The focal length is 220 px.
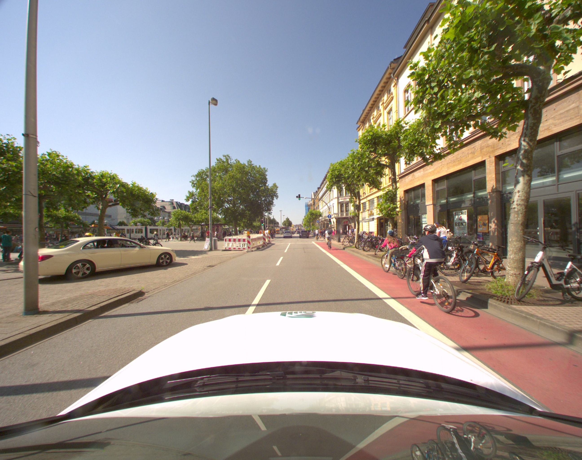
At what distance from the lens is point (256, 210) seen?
4574 centimetres

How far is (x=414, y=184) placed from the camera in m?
16.7

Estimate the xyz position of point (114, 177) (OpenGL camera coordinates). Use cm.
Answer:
(-1188, 330, -1431)

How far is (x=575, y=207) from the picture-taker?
731 cm

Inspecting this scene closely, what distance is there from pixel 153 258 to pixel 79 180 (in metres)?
6.36

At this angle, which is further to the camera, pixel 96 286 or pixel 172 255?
pixel 172 255

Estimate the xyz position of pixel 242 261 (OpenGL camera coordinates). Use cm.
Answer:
(-278, -170, -1158)

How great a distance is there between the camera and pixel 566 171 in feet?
24.7

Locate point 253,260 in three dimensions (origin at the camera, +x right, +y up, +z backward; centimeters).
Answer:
(-223, -167, -1160)

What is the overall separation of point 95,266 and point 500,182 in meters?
17.2

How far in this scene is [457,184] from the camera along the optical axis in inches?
743

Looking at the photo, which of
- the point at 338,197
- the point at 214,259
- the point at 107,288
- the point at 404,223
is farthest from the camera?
the point at 338,197

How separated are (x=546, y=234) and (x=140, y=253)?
16.2 metres

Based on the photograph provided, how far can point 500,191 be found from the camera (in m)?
10.0

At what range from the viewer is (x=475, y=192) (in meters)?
11.4

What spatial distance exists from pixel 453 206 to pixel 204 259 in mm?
15203

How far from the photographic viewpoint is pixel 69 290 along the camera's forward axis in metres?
6.06

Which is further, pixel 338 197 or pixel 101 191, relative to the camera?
pixel 338 197

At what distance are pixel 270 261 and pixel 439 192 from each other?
12.2 m

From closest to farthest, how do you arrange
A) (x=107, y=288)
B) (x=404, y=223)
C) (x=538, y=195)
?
(x=107, y=288) → (x=538, y=195) → (x=404, y=223)

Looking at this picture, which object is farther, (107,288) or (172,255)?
(172,255)

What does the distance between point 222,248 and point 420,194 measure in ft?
55.0

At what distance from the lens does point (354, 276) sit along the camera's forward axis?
22.9 feet
